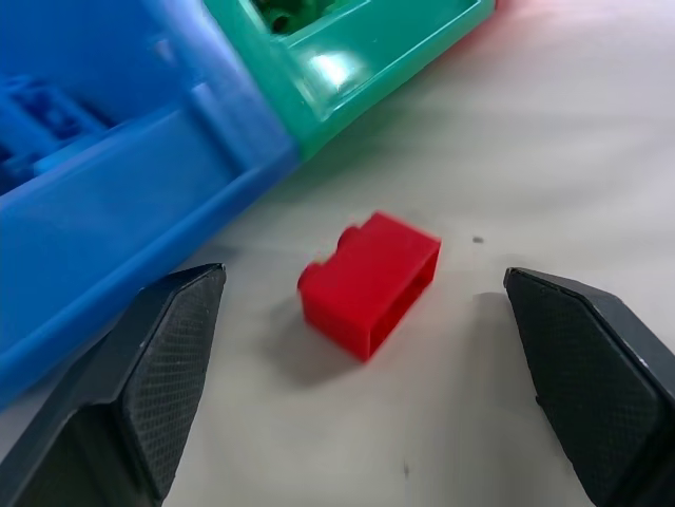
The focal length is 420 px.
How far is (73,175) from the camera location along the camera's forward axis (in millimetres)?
74

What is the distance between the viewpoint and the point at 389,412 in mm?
90

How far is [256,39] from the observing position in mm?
91

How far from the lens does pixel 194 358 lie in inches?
3.11

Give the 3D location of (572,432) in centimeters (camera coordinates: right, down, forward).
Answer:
(4.2, 3.1, 7.2)

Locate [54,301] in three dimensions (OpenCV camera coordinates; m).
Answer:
(-0.049, 0.008, 0.072)

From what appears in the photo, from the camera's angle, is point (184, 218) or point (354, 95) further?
point (354, 95)

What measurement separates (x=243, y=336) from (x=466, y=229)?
0.228ft

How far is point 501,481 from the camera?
7.9cm

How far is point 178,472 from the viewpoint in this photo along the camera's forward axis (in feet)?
0.272

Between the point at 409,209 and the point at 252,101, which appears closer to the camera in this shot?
the point at 252,101

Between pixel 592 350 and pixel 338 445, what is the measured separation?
0.170ft

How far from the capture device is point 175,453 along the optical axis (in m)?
0.070

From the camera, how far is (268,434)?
89 millimetres

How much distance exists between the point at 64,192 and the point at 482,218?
4.12 inches

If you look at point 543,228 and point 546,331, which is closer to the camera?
point 546,331

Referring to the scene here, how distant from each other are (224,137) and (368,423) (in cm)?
6.8

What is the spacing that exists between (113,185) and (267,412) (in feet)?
0.186

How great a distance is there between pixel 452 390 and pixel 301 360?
3.6cm

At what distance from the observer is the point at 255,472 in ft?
0.274

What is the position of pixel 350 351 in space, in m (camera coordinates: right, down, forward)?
(0.003, 0.023, 0.099)
